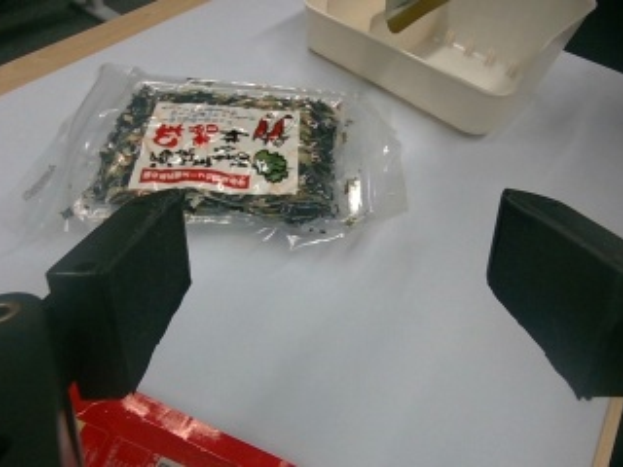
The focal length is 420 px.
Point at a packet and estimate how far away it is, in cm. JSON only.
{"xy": [277, 154], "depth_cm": 32.2}
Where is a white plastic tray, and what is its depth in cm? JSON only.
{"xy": [464, 63], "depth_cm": 44.7}
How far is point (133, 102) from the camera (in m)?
0.350
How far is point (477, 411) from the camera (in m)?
0.237
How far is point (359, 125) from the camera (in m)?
0.352
